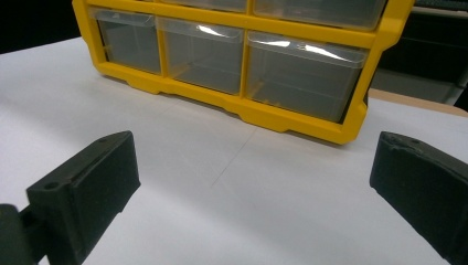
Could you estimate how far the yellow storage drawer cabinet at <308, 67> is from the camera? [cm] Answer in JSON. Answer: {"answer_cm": 24.3}
